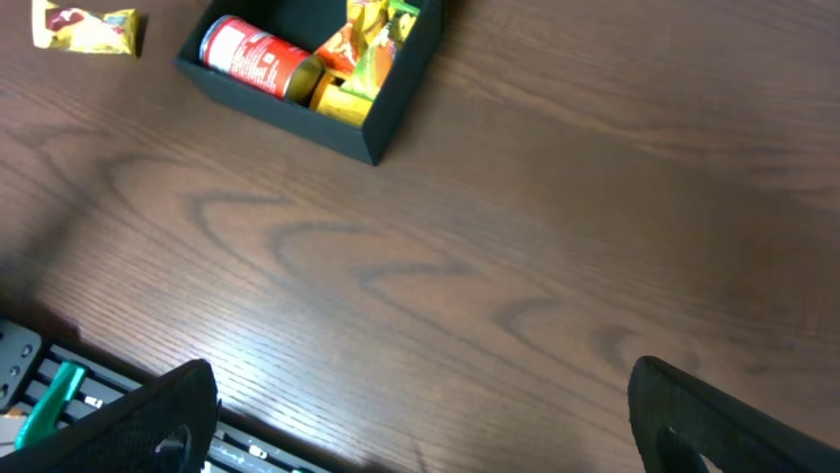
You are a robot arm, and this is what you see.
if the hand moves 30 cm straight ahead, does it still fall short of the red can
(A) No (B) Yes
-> B
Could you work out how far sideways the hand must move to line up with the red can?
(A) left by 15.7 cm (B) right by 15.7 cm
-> A
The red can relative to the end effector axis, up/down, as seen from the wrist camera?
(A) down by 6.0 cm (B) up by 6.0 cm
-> B
